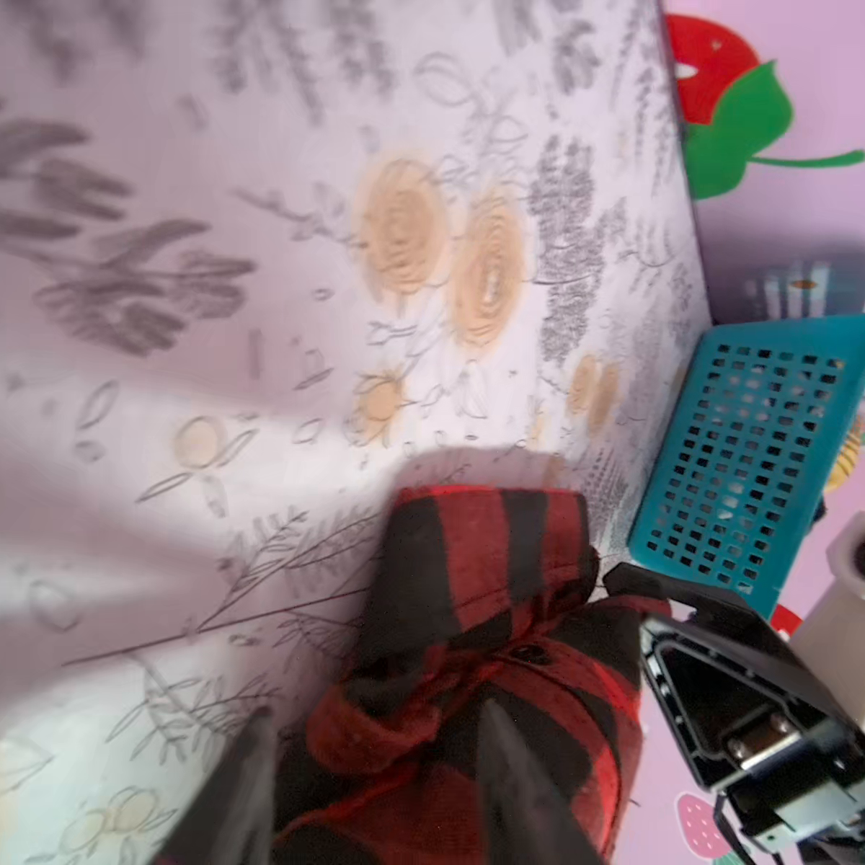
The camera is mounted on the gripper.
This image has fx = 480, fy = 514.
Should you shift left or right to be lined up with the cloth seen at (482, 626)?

right

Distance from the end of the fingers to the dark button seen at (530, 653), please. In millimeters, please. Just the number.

104

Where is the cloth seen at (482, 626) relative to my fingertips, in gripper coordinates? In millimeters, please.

right: 35, down: 38, forward: 59

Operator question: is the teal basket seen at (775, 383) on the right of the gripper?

Yes.

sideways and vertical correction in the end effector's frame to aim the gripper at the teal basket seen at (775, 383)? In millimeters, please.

right: 292, down: 34

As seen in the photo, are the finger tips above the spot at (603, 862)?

Yes.

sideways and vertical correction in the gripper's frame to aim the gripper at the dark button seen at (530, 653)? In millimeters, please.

right: 56, down: 58

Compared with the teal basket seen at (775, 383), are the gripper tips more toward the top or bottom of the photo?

Bottom.

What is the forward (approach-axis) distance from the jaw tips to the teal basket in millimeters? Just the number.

270

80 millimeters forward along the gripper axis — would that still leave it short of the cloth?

No.

